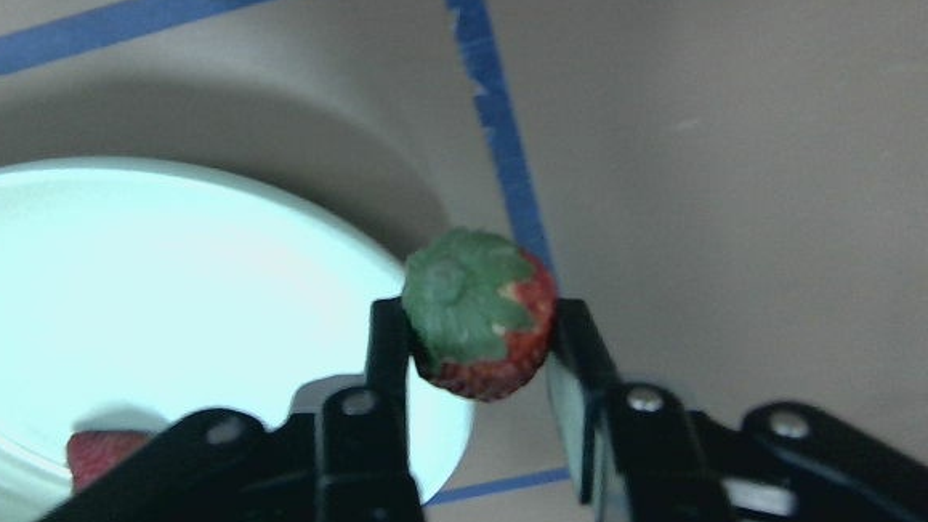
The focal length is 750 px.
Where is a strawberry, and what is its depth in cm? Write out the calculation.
Pixel: (476, 297)
Opposite edges: (462, 394), (489, 235)
Apparent span = √((489 - 462)² + (394 - 235)²) = 161 px
Actual span ≈ 3.0 cm
Depth = focal length × actual span / apparent span = 750 × 3.0 / 161 = 14.0 cm
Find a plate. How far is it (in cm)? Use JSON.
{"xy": [85, 293], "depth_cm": 22.6}
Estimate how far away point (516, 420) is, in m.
0.287
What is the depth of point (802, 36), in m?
0.195
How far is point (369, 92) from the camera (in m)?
0.198
